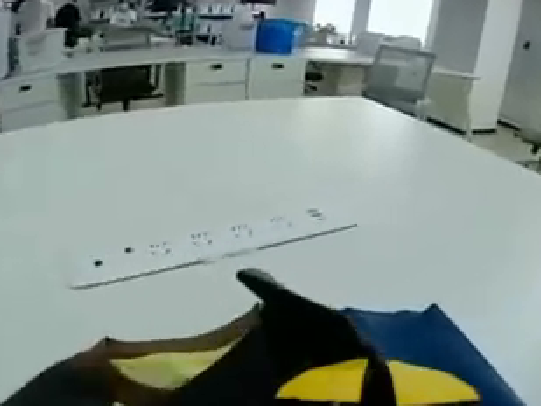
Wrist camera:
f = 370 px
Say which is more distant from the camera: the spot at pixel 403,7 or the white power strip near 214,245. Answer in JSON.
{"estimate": "spot at pixel 403,7"}

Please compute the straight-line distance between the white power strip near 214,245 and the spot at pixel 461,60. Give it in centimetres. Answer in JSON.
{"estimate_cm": 417.9}

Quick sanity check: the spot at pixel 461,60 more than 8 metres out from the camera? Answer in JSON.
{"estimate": false}

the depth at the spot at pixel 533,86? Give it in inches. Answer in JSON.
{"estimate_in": 146.6}

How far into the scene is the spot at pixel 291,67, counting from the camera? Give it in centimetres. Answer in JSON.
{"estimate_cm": 230.6}

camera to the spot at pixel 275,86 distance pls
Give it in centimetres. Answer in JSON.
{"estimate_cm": 231.4}

